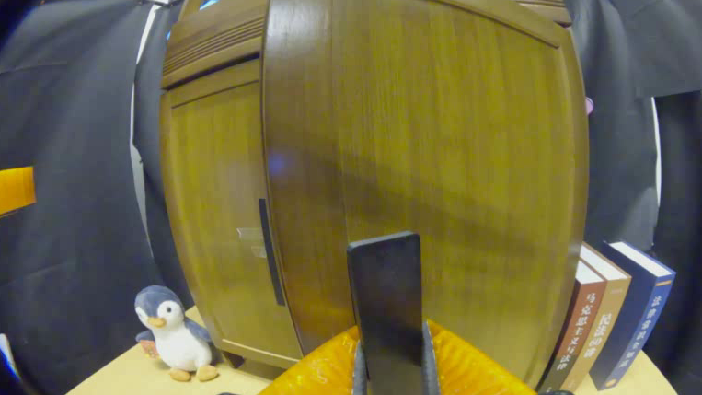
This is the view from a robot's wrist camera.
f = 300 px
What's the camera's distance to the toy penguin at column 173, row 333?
The toy penguin at column 173, row 333 sits about 0.448 m away.
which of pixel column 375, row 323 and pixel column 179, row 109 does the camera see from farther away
I'd go with pixel column 179, row 109.
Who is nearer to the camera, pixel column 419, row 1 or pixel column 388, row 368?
pixel column 388, row 368
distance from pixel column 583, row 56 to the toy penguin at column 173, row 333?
Estimated: 1.425 m.
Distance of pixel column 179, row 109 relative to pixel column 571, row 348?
Approximately 0.698 m.
